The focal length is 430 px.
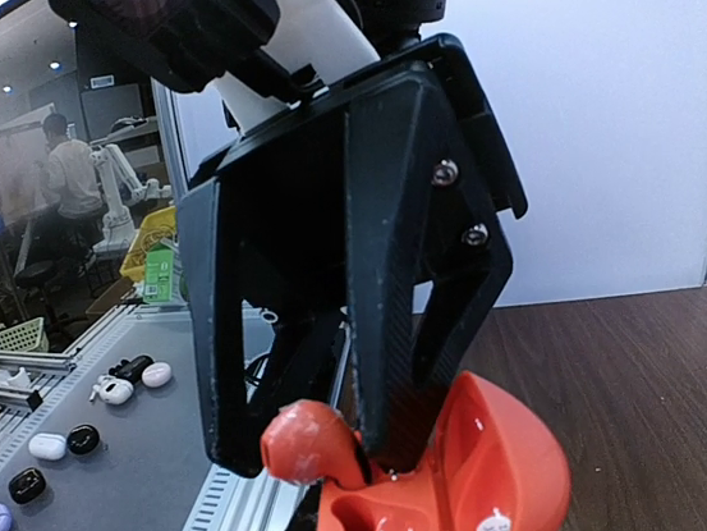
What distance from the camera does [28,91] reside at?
3.042 metres

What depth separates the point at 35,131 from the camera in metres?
2.928

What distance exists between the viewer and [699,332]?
517 millimetres

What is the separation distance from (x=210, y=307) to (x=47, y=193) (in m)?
3.847

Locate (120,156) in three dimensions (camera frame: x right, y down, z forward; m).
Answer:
(-0.726, -0.338, 1.192)

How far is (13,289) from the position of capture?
266.9 cm

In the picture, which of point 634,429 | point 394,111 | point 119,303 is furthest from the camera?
point 119,303

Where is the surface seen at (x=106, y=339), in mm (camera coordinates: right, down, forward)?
(-493, 145, 762)

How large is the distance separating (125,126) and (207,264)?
855 millimetres

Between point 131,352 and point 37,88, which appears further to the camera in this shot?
point 37,88

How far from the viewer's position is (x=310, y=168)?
119 millimetres

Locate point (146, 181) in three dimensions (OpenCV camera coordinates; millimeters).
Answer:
(-636, -259, 1214)

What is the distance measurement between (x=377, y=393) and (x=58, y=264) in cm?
375.5

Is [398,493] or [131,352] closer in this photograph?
[398,493]

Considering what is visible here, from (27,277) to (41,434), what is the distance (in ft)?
9.376

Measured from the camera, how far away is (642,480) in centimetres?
32.6

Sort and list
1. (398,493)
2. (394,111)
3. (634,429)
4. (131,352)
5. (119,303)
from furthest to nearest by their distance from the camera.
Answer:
(119,303), (131,352), (634,429), (394,111), (398,493)

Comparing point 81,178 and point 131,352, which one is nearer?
point 131,352

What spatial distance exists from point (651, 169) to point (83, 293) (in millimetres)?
3695

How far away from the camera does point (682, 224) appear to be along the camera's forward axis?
655 mm

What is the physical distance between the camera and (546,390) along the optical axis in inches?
19.14

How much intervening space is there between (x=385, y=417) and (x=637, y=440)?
461mm

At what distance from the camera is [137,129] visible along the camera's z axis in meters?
0.773
